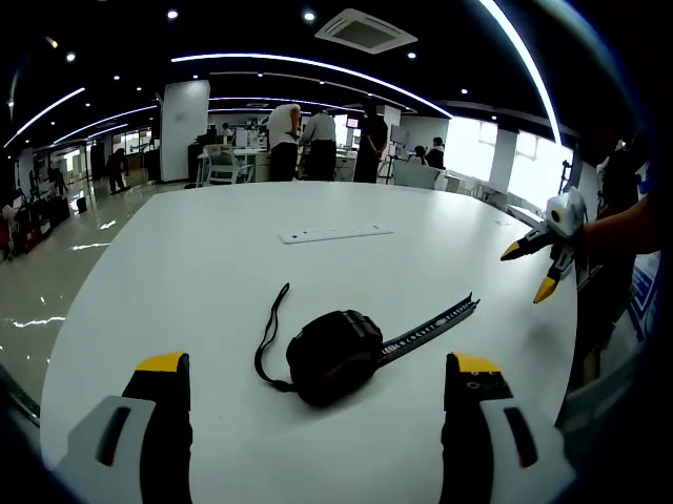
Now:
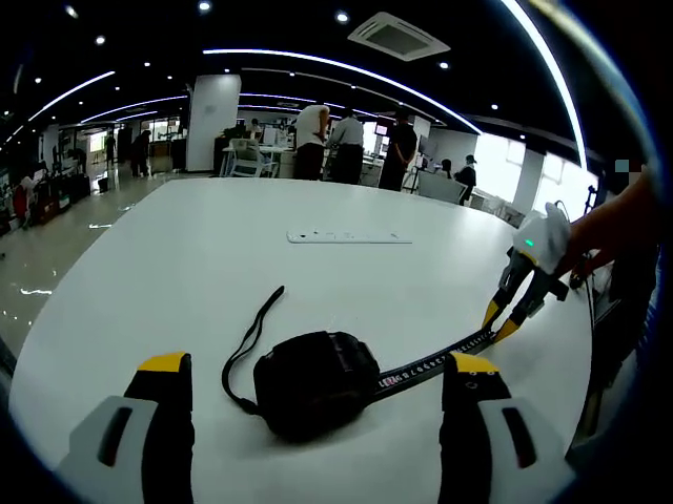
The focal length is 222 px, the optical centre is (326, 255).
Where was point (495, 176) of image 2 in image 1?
[469, 158]
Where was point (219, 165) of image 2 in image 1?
[194, 172]
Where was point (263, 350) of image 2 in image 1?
[286, 336]
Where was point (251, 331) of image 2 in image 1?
[270, 323]
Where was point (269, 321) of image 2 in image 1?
[282, 314]
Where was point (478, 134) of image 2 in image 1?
[450, 118]
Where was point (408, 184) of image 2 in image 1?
[383, 173]
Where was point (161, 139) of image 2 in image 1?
[133, 151]
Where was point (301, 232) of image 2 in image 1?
[292, 233]
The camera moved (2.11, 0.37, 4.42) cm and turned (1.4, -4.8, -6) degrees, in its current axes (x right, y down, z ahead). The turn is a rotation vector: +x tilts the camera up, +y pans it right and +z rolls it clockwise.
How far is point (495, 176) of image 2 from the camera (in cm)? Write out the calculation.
Match in image 1: (469, 158)
Lens distortion: too large to triangulate
Depth by eye: about 433.9 cm
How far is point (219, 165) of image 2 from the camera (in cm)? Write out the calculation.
Match in image 1: (194, 172)
Lens distortion: too large to triangulate
Depth by eye: about 424.9 cm
